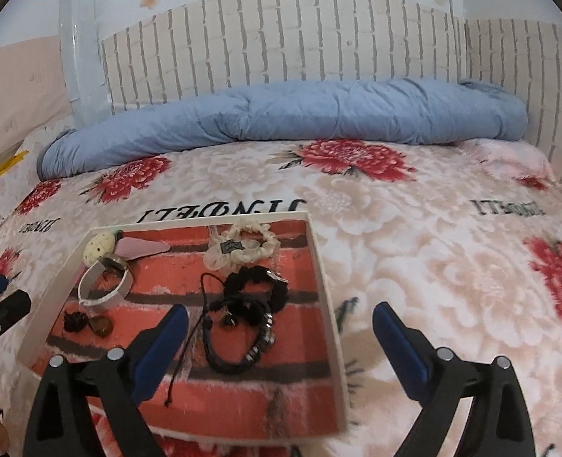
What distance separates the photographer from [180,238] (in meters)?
0.295

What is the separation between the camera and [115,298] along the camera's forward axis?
0.671 feet

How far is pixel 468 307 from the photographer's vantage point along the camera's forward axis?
0.588 ft

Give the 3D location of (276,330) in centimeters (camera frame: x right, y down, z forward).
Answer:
(-0.4, 8.9, 19.5)

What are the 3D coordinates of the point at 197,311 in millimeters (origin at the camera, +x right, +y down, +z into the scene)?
(-81, 79, 212)

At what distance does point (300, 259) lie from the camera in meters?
0.264

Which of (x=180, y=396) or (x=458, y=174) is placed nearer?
(x=180, y=396)

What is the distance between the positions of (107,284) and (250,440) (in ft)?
0.798

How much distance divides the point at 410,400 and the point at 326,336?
0.092 meters

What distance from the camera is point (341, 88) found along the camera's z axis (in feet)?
2.068

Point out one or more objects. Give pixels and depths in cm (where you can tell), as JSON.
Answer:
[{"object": "black scrunchie", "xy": [257, 288], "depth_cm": 22.9}, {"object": "cream scrunchie", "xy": [242, 249], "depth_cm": 25.5}, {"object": "black bracelets", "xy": [240, 330]}]

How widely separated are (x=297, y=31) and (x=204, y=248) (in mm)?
983

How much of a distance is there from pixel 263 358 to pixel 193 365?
0.060 meters

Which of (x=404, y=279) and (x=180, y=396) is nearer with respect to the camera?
(x=180, y=396)

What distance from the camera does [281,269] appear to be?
25.4 centimetres

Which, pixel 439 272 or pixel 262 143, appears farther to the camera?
pixel 262 143

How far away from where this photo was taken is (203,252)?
0.915 ft

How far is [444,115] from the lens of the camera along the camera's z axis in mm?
516
